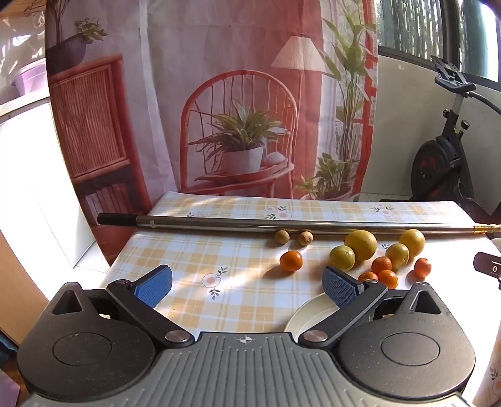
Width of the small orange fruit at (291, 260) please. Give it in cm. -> 3.8 cm
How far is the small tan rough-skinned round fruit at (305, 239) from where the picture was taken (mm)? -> 424 mm
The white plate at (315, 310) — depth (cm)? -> 29.4 cm
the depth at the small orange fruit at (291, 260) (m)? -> 0.368 m
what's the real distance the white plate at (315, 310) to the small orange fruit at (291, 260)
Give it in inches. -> 3.8 in
